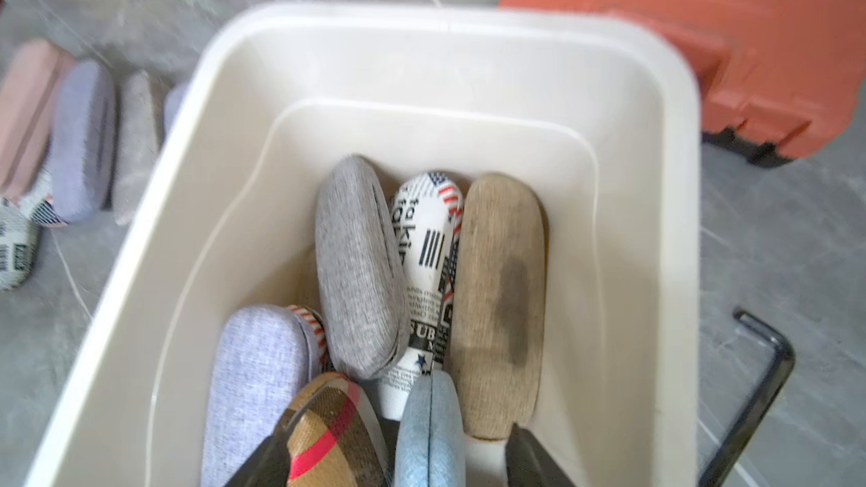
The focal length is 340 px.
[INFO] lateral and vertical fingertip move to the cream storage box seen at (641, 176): right by 4.2 inches / up by 2.1 inches
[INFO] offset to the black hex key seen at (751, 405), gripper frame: right by 10.4 inches / down by 4.4 inches / forward by 4.6 inches
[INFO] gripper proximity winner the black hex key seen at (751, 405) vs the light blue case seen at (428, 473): the light blue case
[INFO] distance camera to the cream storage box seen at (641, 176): 5.6 inches
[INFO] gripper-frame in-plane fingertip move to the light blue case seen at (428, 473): right by 0.7 inches / down by 2.2 inches
